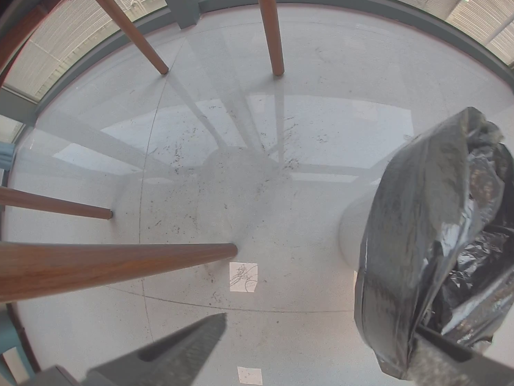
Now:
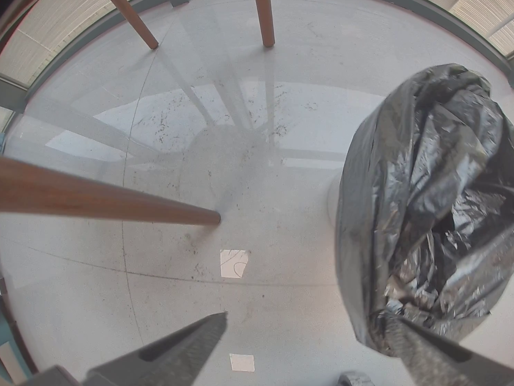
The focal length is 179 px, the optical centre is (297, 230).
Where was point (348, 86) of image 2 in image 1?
[358, 115]
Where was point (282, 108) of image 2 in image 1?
[294, 140]
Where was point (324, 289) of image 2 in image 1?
[336, 315]
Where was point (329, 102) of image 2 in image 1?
[339, 133]
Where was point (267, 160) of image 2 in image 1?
[281, 193]
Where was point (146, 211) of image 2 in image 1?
[173, 261]
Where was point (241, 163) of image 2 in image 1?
[256, 196]
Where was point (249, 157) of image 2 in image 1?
[263, 190]
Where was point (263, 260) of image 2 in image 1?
[278, 288]
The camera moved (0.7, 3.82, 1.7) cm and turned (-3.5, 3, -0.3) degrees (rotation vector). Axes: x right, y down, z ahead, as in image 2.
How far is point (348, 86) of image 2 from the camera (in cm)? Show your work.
In image 1: (358, 115)
Lens distortion: too large to triangulate
Depth by eye ≈ 31.9 cm
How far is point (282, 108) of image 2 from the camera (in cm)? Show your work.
In image 1: (294, 140)
Lens distortion: too large to triangulate
Depth by eye ≈ 31.5 cm
